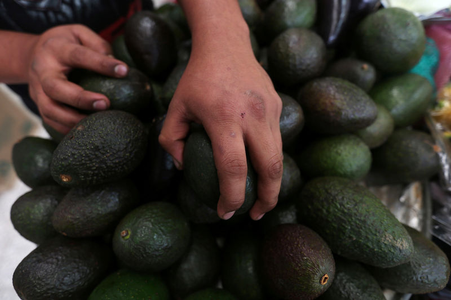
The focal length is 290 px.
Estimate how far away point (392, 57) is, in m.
0.369
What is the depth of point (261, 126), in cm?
22.5
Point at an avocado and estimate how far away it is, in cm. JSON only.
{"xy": [353, 222], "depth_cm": 25.2}
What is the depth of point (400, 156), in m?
0.352
